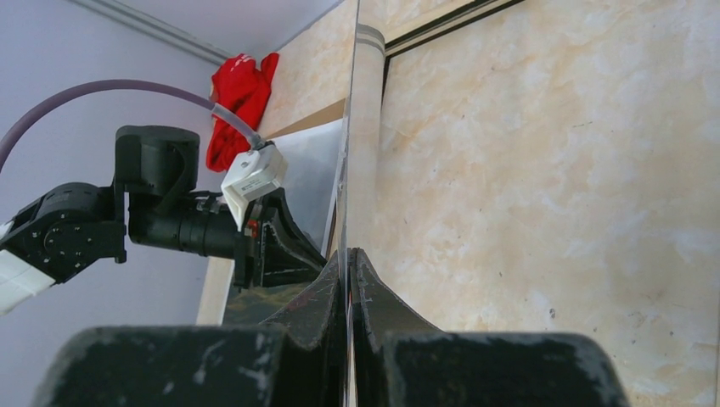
Relative to the camera, is the spot at pixel (x=508, y=116) nearer than the spot at pixel (x=375, y=251)?
A: Yes
B: No
A

More than 340 mm between the camera and the spot at pixel (x=47, y=75)?
A: Yes
B: No
A

Depth ordering question: the spot at pixel (x=447, y=266) in front of the spot at pixel (x=644, y=321) relative to the camera?
A: No
B: Yes
A

